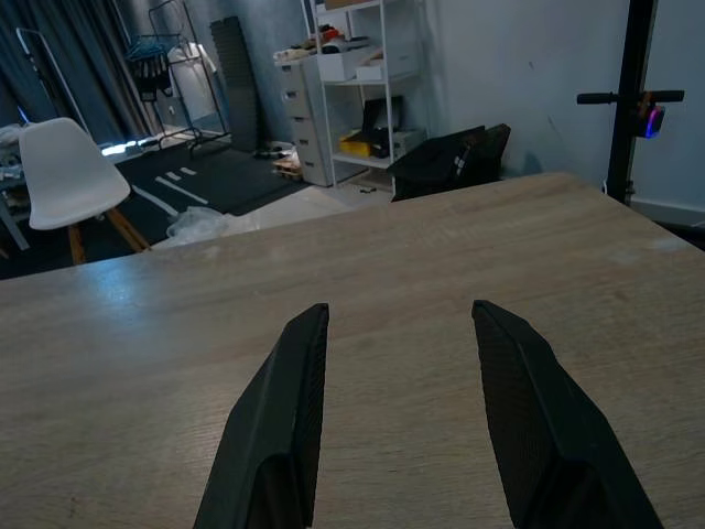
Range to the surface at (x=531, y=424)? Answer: Depth: 7.5 centimetres.
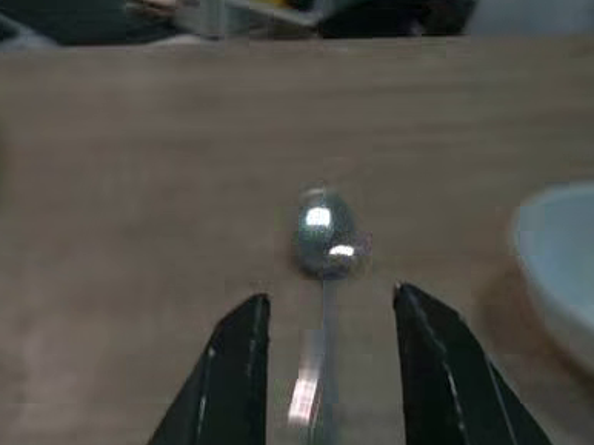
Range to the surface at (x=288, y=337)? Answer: Depth: 30.1 centimetres.
